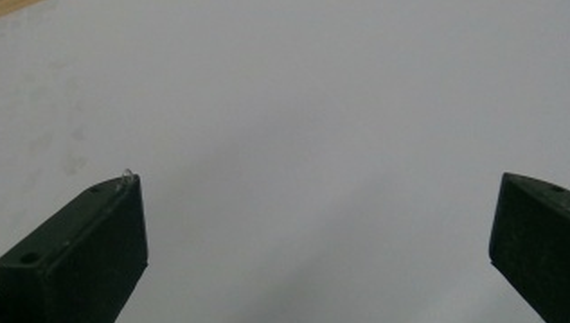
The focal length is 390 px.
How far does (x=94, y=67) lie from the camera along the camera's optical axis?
9.80 inches

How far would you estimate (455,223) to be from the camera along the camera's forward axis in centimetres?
16.6

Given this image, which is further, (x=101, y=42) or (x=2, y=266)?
(x=101, y=42)

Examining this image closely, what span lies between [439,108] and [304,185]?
0.278ft

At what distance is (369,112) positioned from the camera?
0.684 feet

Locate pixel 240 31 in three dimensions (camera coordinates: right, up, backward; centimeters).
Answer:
(-3.0, 8.6, -26.0)

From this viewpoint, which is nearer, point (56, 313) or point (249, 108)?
point (56, 313)

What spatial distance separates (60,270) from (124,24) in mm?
256

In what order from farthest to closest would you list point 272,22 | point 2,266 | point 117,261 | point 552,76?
point 272,22, point 552,76, point 117,261, point 2,266

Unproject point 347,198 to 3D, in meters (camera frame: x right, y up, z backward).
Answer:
(0.028, -0.017, -0.178)

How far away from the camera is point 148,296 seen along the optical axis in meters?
0.156

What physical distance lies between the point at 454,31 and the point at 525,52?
0.138ft

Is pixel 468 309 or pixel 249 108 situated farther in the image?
pixel 249 108

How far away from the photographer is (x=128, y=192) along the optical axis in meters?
0.085

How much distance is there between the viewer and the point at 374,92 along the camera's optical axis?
21.7 centimetres

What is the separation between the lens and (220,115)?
0.704 feet

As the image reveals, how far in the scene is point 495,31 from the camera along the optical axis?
0.790 ft

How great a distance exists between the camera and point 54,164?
0.203 metres

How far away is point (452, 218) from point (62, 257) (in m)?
0.151

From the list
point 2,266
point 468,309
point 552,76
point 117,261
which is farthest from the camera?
point 552,76

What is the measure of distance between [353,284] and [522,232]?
3.17 inches

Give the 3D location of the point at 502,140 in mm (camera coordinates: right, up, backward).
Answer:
(105, 10, -191)

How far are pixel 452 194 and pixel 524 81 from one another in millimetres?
89
